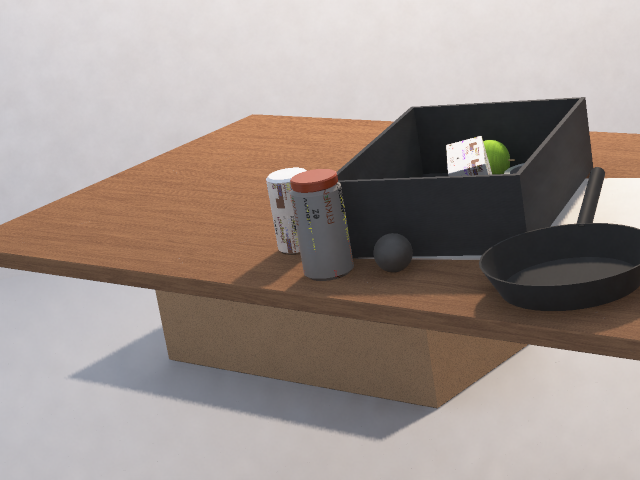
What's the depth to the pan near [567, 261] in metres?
about 2.40 m
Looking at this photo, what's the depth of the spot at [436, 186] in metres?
about 2.48 m
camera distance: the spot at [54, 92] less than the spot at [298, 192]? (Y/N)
N
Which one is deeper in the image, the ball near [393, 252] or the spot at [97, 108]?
the spot at [97, 108]
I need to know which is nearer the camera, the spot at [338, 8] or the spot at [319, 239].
the spot at [319, 239]
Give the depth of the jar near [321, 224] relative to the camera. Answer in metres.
about 2.47 m
